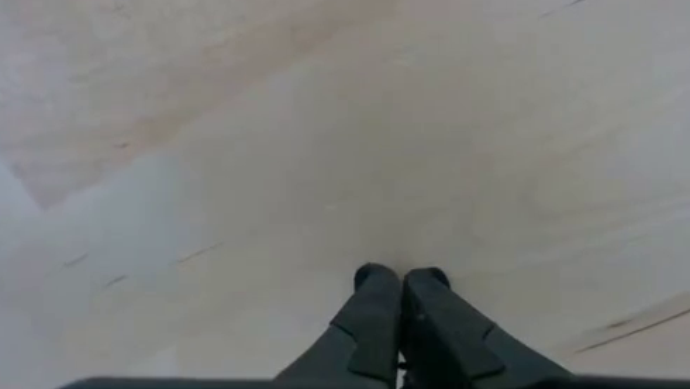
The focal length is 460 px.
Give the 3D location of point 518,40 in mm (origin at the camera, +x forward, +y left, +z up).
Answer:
(79, -30, 27)

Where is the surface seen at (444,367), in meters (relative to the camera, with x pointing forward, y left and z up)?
(0.068, -0.015, -0.026)

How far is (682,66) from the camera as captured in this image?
7.8cm

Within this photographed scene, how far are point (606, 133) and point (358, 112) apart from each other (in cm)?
4.6

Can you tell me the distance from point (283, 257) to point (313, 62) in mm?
40

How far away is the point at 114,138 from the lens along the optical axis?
0.300ft

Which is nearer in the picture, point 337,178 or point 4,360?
point 337,178

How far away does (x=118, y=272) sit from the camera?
10.1cm

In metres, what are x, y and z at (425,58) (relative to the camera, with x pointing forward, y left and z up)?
(0.081, -0.014, 0.024)

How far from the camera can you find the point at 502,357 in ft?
0.20

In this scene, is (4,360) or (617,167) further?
(4,360)

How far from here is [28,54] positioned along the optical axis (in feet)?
0.29

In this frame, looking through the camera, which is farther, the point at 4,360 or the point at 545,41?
the point at 4,360

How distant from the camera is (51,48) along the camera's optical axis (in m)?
0.09

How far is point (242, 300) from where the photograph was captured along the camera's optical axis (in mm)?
101

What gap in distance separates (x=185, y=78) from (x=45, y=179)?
0.04 meters

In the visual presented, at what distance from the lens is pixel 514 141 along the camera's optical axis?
84 mm

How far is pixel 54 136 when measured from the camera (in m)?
0.09

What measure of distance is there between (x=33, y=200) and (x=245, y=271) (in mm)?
47

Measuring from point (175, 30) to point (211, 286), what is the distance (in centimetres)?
5.2
